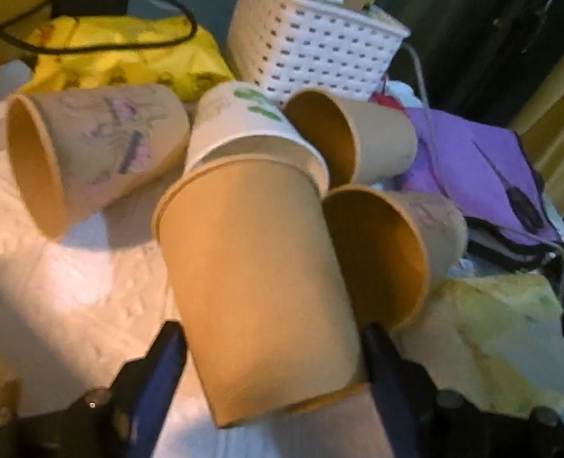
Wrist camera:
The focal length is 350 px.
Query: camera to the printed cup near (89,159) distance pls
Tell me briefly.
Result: It's 128 millimetres away.
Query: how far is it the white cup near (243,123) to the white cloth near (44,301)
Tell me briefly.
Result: Roughly 125 millimetres.
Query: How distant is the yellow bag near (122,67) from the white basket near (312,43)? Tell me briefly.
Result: 114 millimetres
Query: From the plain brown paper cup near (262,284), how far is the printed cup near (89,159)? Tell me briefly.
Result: roughly 91 millimetres
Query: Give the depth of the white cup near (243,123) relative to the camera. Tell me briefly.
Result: It's about 156 millimetres away.
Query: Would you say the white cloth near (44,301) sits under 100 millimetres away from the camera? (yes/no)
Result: no
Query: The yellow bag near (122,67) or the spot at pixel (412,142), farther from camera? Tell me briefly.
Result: I think the spot at pixel (412,142).
